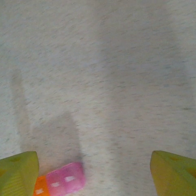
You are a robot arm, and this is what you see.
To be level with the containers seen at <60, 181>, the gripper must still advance 9.7 cm.
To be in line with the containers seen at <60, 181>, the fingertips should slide 5.0 cm to the left.
